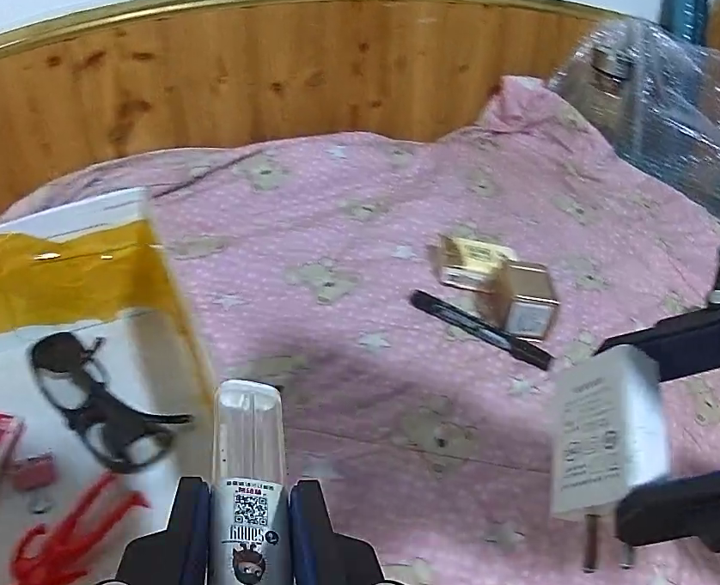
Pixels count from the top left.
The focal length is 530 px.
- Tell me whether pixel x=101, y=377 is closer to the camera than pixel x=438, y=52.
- yes
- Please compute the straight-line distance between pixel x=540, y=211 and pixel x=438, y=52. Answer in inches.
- The distance of pixel x=540, y=211 from pixel x=438, y=52 is about 9.6 inches.
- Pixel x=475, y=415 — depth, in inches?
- Looking through the camera, pixel x=475, y=415 is about 15.0 inches away.
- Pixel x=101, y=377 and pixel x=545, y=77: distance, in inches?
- Pixel x=101, y=377 and pixel x=545, y=77 sit about 30.4 inches from each other.
